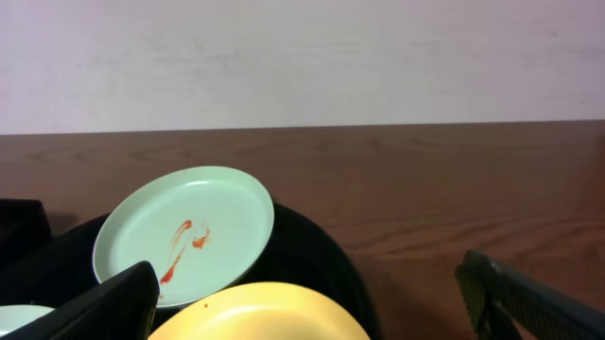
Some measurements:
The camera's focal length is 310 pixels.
Input: How far forward of the tool tip is the yellow plate seen at <267, 311>, along the tool axis?
Options: 4.3 inches | 8.1 inches | 1.3 inches | 2.3 inches
Output: 4.3 inches
Input: How far to the left or right of where the gripper is pointing is the pale mint-green plate seen at <213, 196>?
Options: 4.2 inches to the right | 4.2 inches to the left
Output: 4.2 inches to the left
Input: What is the vertical displacement of the yellow plate seen at <267, 311> from the gripper axis in the tool frame?
Options: 5.6 inches up | 5.6 inches down
Output: 5.6 inches down
Input: The yellow plate seen at <267, 311> is to the right of the end effector, true?
Options: No | Yes
Output: No
Input: how far is the pale mint-green plate seen at <213, 196> in front of gripper along the direction its pointing
Options: 5.8 inches | 3.4 inches | 9.8 inches
Output: 9.8 inches
